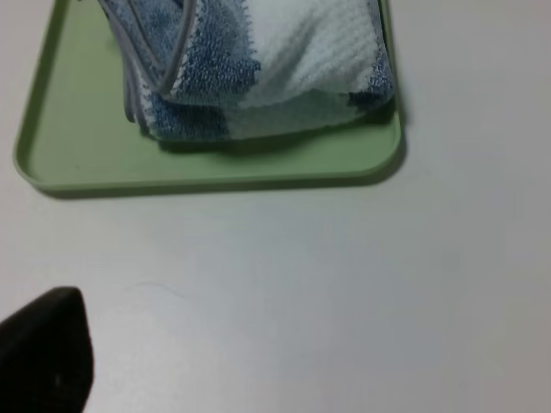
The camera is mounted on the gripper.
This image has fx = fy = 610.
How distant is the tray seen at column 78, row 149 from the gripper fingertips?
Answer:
340 millimetres.
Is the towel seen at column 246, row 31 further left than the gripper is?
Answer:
Yes.
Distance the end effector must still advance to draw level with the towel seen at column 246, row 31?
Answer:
275 millimetres.
